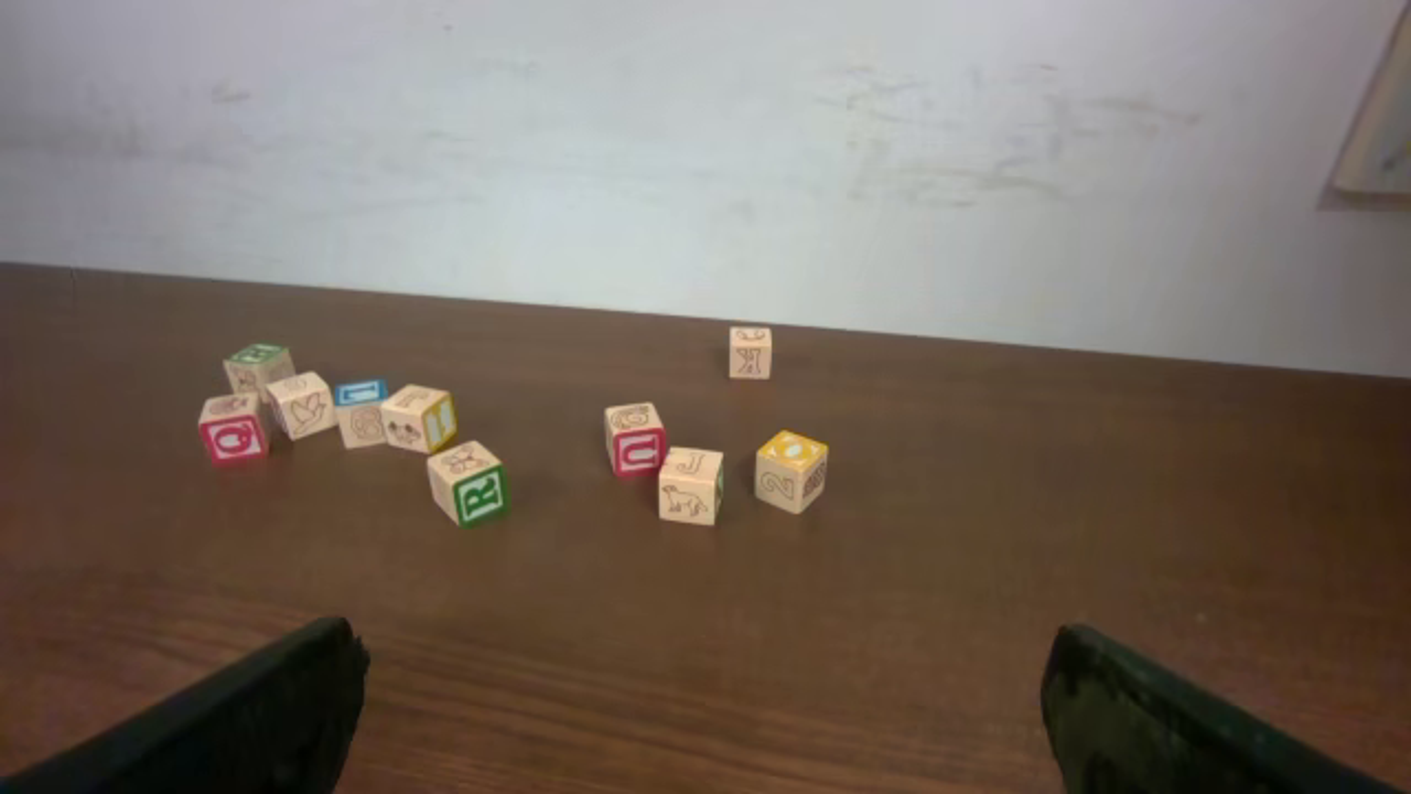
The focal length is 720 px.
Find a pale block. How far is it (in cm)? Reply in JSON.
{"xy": [693, 473], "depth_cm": 37.7}
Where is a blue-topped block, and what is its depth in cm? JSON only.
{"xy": [360, 393], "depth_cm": 44.6}
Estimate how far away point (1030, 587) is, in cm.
34.9
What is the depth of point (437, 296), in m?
0.673
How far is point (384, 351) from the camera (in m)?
0.567
